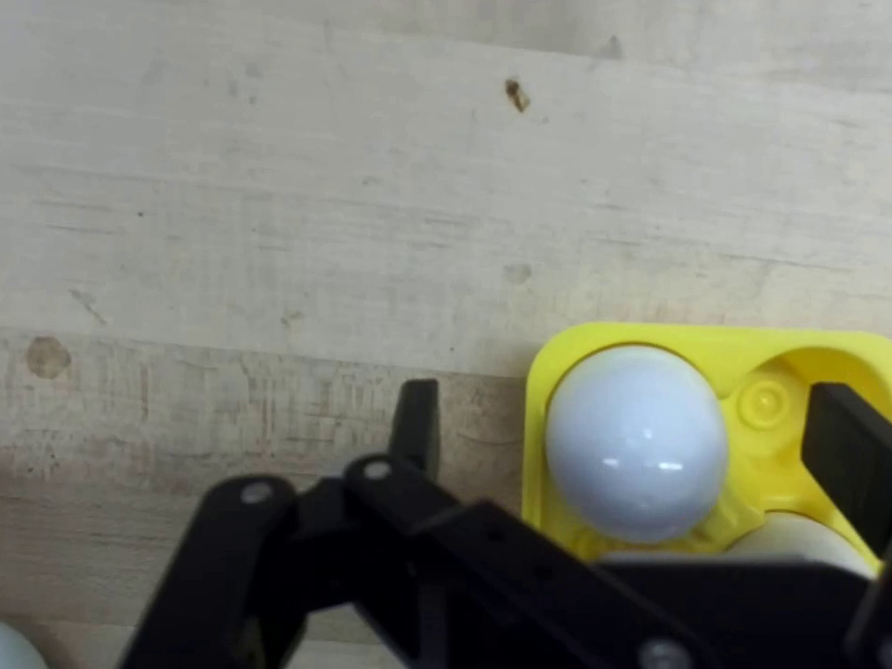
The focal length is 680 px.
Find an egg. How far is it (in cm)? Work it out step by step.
Position in the image: (635, 416)
Edge pixels: (545, 444), (727, 444)
Apparent span = 727 − 545 = 182 px
Physical span ≈ 4.2 cm
Distance from the camera = focal length × physical span ÷ apparent span = 680 × 4.2 ÷ 182 = 15.7 cm
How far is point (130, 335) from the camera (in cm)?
19.7
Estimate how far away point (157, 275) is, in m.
0.194
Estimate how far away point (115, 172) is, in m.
0.187
